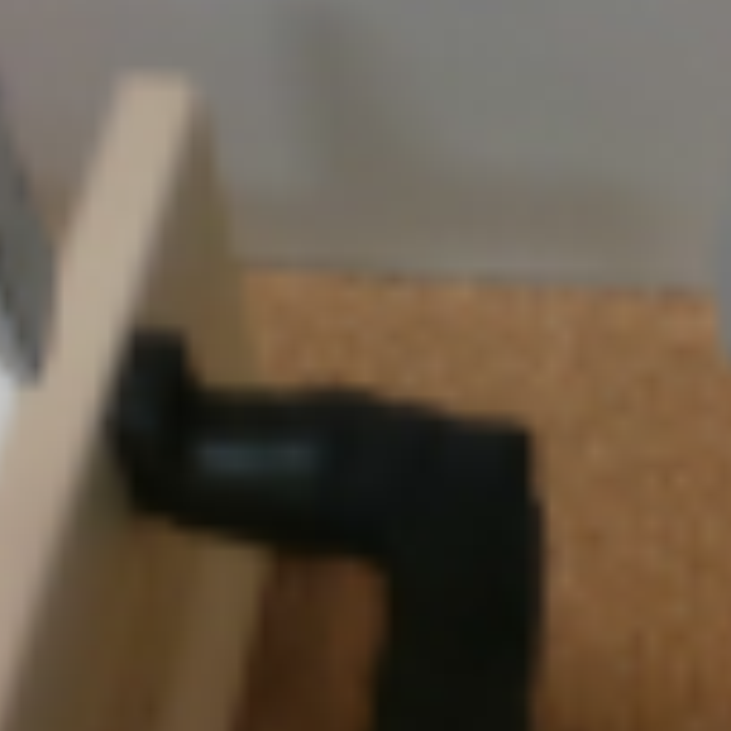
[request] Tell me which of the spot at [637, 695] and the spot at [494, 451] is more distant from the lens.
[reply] The spot at [637, 695]
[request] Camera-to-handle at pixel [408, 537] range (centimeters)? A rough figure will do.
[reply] 27 centimetres
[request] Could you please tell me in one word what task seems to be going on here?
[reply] Unclear
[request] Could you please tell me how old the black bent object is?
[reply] I can't tell its age from the photo.
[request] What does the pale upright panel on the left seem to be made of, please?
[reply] Wood or wood-like board
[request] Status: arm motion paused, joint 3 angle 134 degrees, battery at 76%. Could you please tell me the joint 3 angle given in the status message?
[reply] The joint 3 angle is 134 degrees.
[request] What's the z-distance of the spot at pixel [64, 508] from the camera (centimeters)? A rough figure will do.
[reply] 26 centimetres
